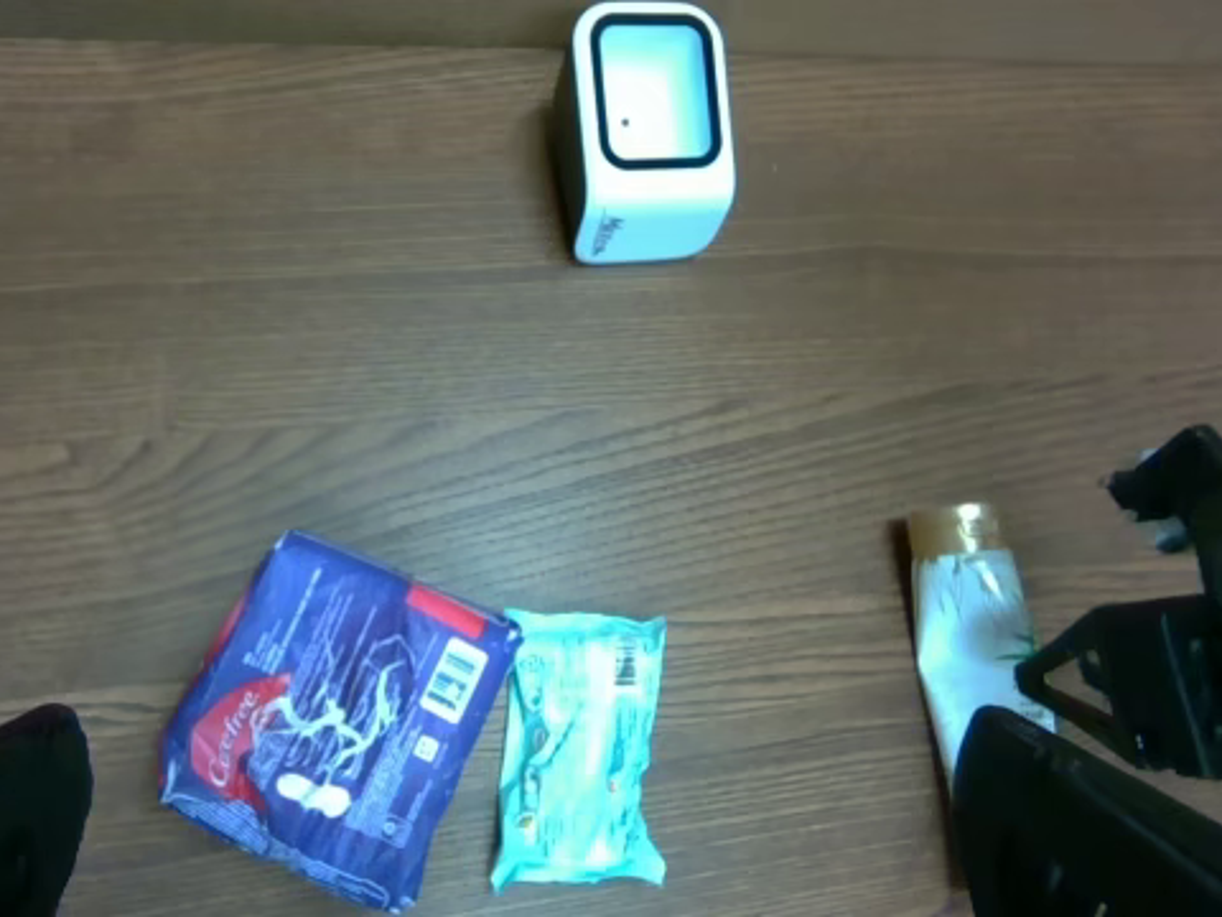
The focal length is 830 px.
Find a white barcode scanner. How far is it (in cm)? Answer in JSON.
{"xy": [642, 92], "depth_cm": 44.9}
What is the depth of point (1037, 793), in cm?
7.9
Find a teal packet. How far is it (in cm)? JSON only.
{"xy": [586, 676], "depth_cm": 40.1}
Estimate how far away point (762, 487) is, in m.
0.48
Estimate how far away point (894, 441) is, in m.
0.50
